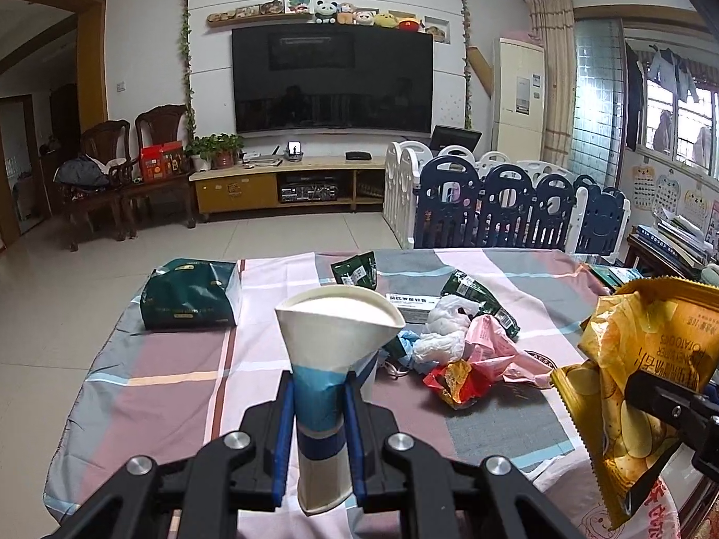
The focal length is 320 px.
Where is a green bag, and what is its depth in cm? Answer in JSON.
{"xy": [192, 300], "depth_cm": 45.4}
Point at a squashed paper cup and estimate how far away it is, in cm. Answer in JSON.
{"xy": [338, 363], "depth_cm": 11.1}
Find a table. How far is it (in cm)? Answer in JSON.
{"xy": [163, 409], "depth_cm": 33.9}
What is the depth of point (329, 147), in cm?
248.4
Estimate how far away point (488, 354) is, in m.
0.357
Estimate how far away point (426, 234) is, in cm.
163.9
